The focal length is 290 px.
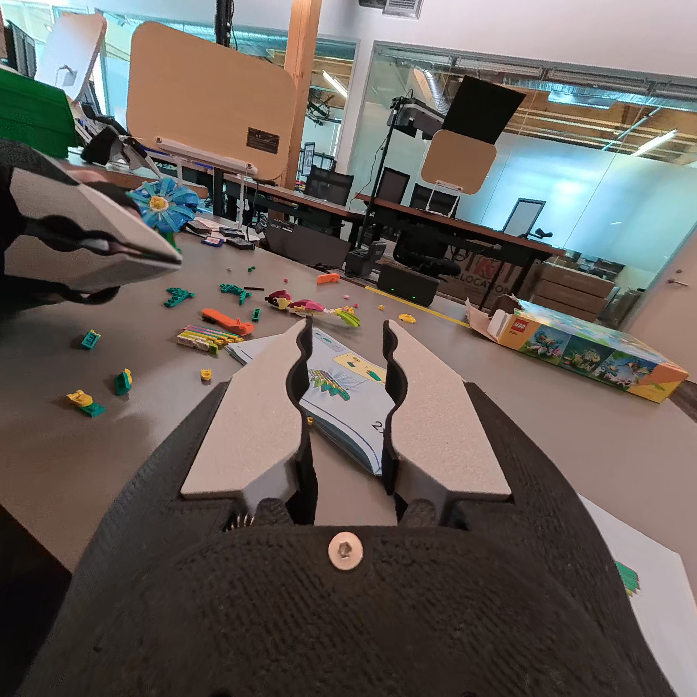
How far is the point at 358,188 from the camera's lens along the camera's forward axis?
3996mm

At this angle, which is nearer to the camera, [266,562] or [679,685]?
[266,562]

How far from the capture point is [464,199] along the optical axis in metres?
3.474

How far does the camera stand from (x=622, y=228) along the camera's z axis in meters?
3.055

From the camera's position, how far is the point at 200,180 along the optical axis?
7.691 feet

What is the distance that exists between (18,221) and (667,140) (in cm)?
454.9

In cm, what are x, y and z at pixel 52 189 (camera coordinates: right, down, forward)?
(-16.6, -8.9, 16.4)

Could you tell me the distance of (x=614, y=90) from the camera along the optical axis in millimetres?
2784

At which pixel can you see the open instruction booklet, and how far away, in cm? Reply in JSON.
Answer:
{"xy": [339, 377], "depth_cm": 29.8}

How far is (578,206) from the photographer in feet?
10.208

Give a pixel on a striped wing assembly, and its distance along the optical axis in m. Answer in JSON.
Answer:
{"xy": [203, 335], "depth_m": 0.296}

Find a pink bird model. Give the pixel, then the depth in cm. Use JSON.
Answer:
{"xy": [301, 303], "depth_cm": 41.2}

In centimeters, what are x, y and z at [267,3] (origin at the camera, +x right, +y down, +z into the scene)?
(-97.3, -411.3, 349.0)

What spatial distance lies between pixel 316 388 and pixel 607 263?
4.219 metres

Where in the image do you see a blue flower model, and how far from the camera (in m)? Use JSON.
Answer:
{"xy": [162, 205], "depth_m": 0.483}

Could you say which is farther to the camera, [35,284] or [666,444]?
[666,444]

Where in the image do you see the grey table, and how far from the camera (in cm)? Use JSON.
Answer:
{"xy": [537, 414], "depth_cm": 34.5}

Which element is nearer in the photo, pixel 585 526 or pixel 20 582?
pixel 585 526

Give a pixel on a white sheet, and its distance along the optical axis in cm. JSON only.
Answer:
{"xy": [660, 611], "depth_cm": 17.2}

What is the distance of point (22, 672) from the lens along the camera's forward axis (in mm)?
104

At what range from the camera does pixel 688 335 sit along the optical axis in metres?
3.096

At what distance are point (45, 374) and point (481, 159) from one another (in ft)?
6.158

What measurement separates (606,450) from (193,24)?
625.3 cm
